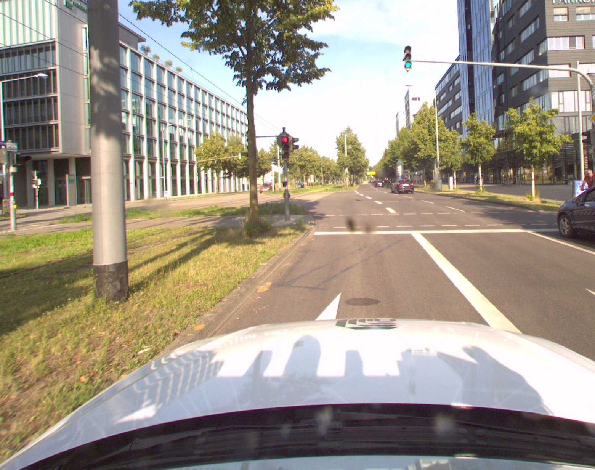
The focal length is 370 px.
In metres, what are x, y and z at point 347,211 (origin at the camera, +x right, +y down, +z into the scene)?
(2.47, -1.08, 17.45)

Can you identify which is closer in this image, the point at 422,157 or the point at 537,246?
the point at 537,246

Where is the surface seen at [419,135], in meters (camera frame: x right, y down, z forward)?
(14.39, -11.40, 40.72)

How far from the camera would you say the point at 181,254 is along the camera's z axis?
806 centimetres

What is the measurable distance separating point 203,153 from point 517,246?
63844 mm

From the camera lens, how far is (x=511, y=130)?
1811 cm

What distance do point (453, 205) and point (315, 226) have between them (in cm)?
1057

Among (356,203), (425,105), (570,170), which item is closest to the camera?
(356,203)

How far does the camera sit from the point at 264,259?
21.8 ft

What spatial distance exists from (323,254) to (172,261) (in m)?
2.76

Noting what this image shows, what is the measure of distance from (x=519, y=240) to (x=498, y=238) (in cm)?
52

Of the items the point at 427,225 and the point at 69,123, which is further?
the point at 69,123

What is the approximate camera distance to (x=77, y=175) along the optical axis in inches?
2341

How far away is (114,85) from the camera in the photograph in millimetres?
4443

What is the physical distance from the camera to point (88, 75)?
4.43 metres

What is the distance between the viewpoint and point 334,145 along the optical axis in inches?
2325

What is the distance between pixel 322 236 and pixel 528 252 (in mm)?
5098

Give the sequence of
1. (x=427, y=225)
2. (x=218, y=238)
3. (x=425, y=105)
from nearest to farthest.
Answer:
(x=218, y=238)
(x=427, y=225)
(x=425, y=105)

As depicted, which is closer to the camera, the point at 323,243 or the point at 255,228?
the point at 323,243

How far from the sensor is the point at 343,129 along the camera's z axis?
64.0 meters

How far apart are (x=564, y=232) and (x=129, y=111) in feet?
217

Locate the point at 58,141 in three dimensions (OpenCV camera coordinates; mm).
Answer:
(-29479, -11921, 51306)

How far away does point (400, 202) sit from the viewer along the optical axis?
22622mm
